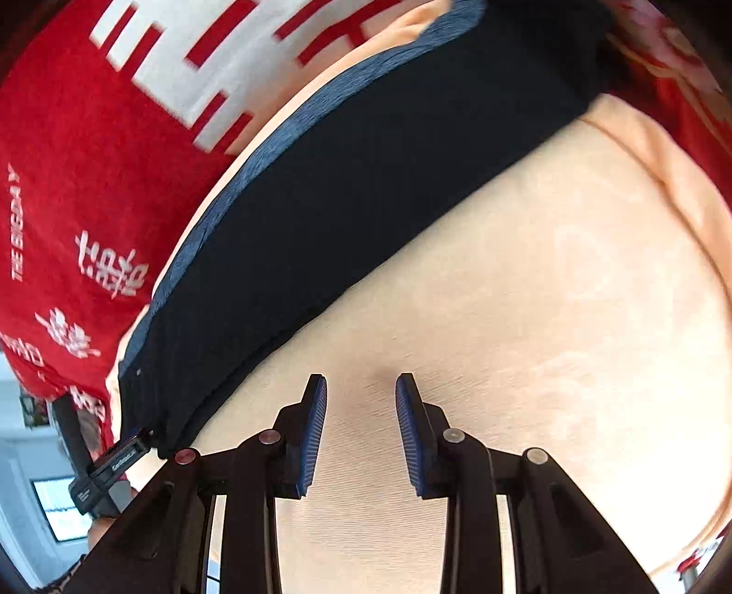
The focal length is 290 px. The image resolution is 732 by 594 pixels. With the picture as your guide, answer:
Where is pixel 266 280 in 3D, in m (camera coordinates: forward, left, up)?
(0.171, 0.062, 0.011)

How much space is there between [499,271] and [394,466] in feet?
0.320

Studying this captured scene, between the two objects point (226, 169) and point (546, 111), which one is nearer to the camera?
point (546, 111)

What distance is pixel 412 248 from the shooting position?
12.5 centimetres

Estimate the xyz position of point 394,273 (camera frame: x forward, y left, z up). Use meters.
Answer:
(0.129, -0.013, 0.011)

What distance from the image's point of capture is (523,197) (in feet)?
0.332

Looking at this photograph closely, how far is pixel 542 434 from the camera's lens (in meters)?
0.085

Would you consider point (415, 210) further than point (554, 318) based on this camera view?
Yes

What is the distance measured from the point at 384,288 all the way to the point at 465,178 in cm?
6.4

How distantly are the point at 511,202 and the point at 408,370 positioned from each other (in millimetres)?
85

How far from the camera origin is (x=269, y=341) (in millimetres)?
166

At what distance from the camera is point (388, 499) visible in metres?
0.112

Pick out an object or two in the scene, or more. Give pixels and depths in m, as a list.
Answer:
- bare cream cloth (529, 297): 0.098 m
- pants (367, 195): 0.139 m

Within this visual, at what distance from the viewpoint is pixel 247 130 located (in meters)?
0.193

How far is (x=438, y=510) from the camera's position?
9.8cm

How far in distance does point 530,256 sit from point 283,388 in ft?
0.478

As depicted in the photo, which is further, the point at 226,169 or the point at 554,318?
the point at 226,169

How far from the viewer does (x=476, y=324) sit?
4.24 inches
